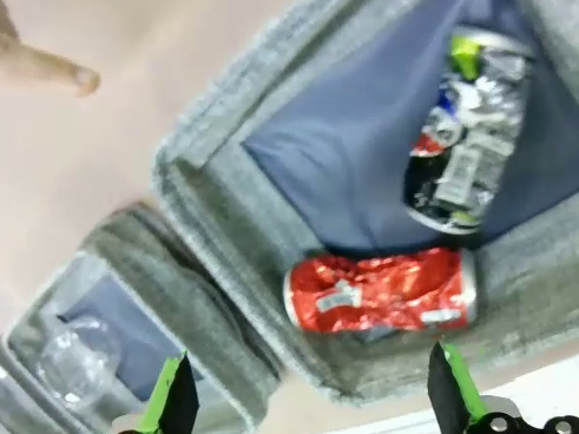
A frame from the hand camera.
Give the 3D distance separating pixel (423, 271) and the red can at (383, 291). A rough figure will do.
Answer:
Approximately 3 cm
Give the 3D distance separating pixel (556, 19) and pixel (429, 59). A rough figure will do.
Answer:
Approximately 9 cm
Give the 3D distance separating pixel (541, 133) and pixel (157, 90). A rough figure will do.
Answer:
Approximately 28 cm
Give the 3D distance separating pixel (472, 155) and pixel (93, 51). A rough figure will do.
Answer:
Approximately 30 cm
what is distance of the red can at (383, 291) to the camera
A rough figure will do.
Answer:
Approximately 27 cm
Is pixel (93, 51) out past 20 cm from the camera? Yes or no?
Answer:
Yes
